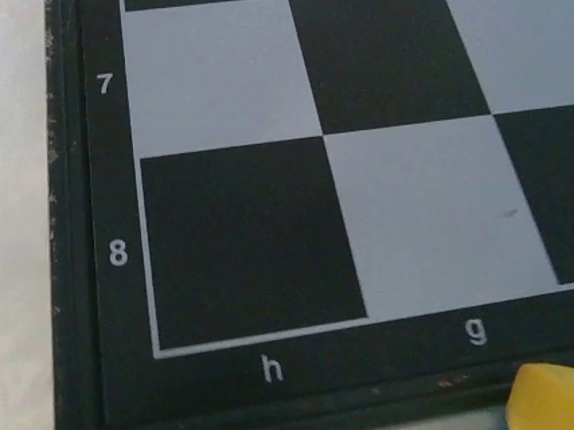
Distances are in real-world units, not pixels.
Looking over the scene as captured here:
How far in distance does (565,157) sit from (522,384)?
0.172 ft

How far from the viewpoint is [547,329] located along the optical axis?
0.344ft

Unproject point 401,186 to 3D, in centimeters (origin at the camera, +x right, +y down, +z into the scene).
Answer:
(2.3, -0.6, 11.2)

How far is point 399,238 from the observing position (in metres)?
0.108

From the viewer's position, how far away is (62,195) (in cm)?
10.1

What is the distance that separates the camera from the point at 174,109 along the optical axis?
0.367ft

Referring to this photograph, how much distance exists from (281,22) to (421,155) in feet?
0.149

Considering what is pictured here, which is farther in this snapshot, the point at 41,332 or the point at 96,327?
the point at 41,332

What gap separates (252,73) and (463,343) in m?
0.071

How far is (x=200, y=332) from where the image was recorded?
9.6 cm

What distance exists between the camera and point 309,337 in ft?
0.322

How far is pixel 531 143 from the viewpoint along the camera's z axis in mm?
120

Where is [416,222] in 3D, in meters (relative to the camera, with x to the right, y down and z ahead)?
(0.026, 0.001, 0.109)

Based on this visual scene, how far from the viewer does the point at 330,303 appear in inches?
3.98

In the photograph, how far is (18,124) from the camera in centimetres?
15.0

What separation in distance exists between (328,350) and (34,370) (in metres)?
0.077

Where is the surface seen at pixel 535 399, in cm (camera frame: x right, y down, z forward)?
(4.1, 3.0, 9.2)

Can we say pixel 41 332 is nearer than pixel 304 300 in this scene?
No

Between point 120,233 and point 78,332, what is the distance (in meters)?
0.020

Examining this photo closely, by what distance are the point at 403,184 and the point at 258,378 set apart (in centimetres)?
4.9
